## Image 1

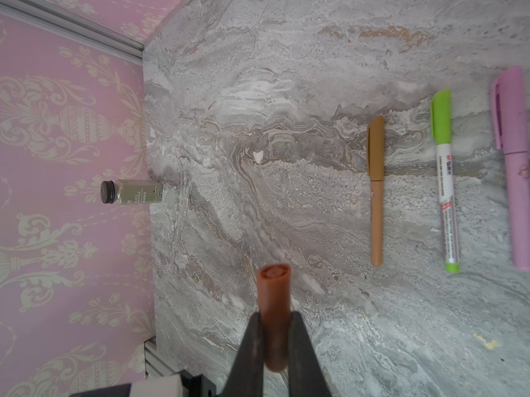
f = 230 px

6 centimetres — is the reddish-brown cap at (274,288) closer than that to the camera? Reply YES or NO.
NO.
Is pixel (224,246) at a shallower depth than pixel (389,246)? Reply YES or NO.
NO.
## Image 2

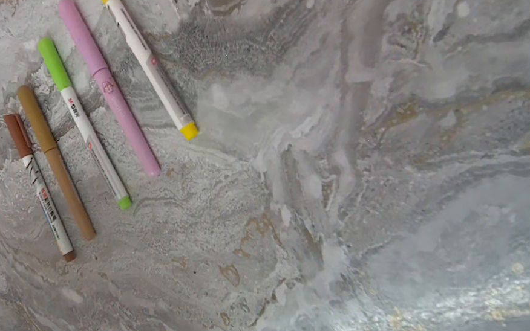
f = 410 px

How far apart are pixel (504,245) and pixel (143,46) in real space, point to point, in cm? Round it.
Approx. 21 centimetres.
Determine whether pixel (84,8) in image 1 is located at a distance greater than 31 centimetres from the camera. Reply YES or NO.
YES.
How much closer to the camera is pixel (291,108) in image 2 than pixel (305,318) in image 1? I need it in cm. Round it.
7 centimetres.
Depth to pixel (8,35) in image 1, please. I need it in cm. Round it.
Approx. 48 centimetres.
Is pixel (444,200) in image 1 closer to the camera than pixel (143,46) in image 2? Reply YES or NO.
YES.
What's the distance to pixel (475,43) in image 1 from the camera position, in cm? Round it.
Approx. 18 centimetres.
